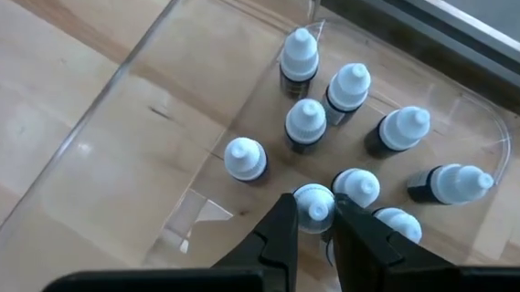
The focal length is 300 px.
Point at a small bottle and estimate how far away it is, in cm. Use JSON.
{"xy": [454, 184], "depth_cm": 12.5}
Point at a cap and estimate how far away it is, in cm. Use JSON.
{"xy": [300, 58], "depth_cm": 12.8}
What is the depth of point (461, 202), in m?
0.13
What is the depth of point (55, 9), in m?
0.17
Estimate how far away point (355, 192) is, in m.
0.12
